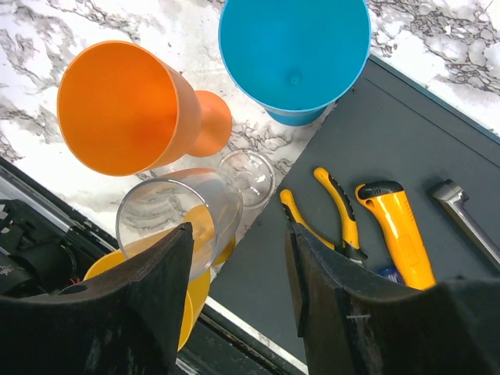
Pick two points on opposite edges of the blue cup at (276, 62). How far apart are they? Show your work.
Physical span ≈ 7.8 cm
Edge pixels: (224, 62), (365, 62)
Span in the image = 365 - 224 = 141 px
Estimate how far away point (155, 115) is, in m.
0.279
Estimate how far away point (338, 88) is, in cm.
18.5
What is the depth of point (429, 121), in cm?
27.3
